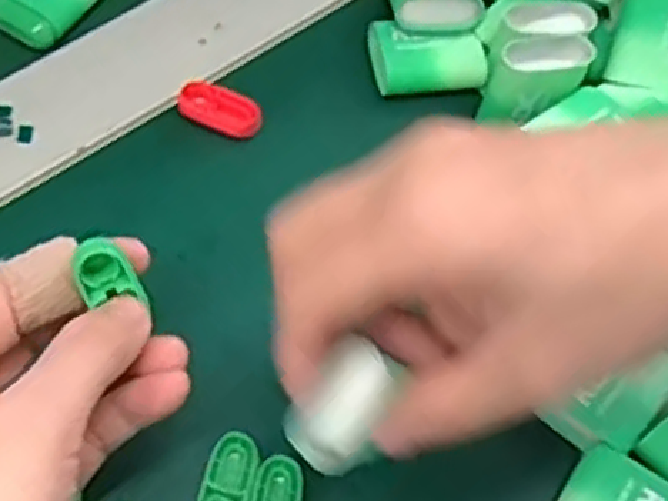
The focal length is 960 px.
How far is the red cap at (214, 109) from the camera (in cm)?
38.1
